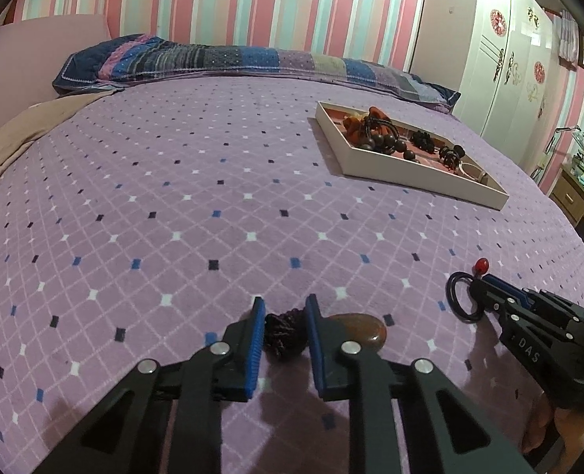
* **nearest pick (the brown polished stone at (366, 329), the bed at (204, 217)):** brown polished stone
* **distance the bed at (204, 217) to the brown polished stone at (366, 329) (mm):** 139
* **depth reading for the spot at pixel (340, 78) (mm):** 931
